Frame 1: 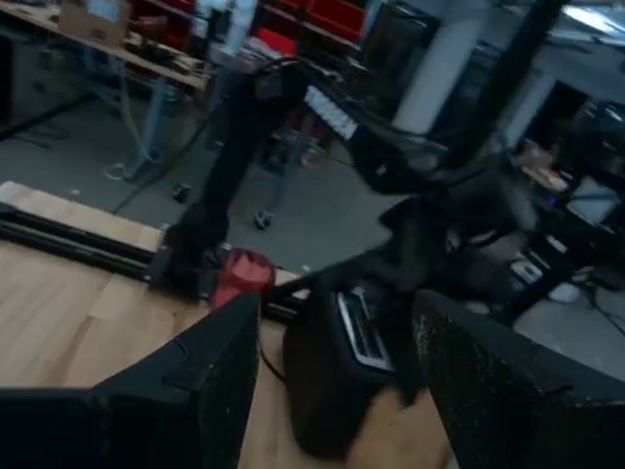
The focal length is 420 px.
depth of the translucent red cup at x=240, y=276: 0.67 metres
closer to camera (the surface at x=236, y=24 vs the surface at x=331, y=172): the surface at x=236, y=24
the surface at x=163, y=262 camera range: 0.78 metres
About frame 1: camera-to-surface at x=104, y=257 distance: 0.77 metres
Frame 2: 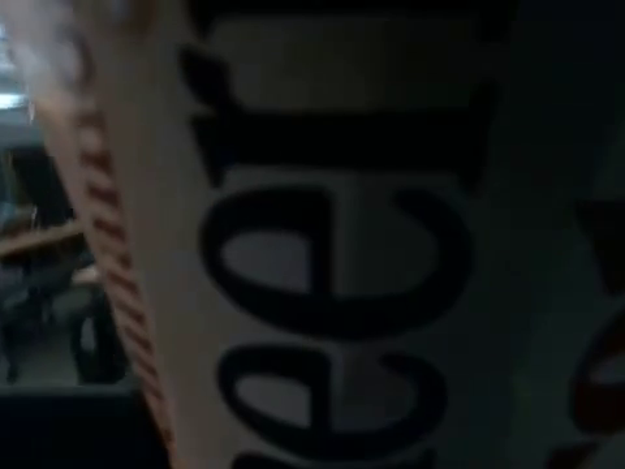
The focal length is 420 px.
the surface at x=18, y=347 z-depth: 3.47 metres
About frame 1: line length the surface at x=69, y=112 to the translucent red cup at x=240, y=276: 3.35 metres
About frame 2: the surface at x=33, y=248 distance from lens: 3.45 metres
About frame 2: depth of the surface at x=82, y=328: 3.02 metres
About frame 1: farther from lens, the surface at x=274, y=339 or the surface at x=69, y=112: the surface at x=69, y=112
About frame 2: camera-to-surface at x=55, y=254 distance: 3.66 metres
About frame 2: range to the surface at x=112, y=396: 0.04 metres
